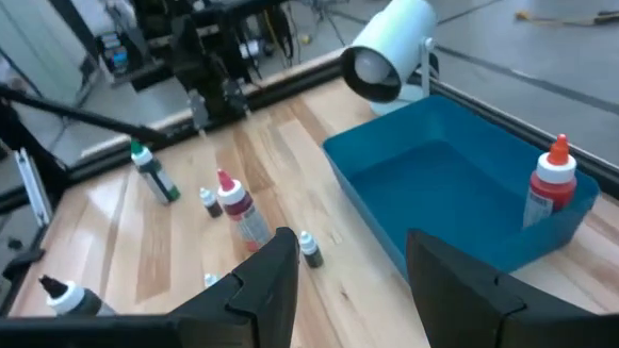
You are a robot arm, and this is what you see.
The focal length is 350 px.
Input: Out of the point at (104, 97) and the point at (239, 285), which one is the farther away?
Output: the point at (104, 97)
Input: Find out if the point at (552, 142) is farther than 22 centimeters from the camera
Output: yep
Input: Say the depth of the point at (103, 161).
Output: 74.7 centimeters
Input: How far is the point at (573, 226) from me, looking through this camera?
Output: 31.3 centimeters
Input: The point at (444, 104) from the point at (139, 131), distance?
Output: 59.8 centimeters
Input: What's the depth of the point at (139, 131) in this frame?
Output: 73.2 centimeters
